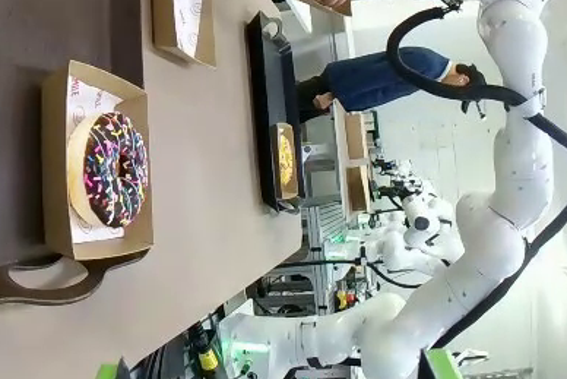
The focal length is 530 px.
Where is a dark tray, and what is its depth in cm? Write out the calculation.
Location: (268, 47)
Opposite edges: (267, 18), (284, 209)
Size in the image = √((284 - 267)² + (209 - 18)²) = 192 px
Actual size ≈ 39.8 cm
Distance = focal length × actual size / size in the image = 530 × 39.8 / 192 = 109.9 cm
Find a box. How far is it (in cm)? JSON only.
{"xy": [139, 233], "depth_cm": 45.9}
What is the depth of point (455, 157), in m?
5.045
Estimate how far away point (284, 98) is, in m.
1.138
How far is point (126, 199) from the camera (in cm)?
41.9
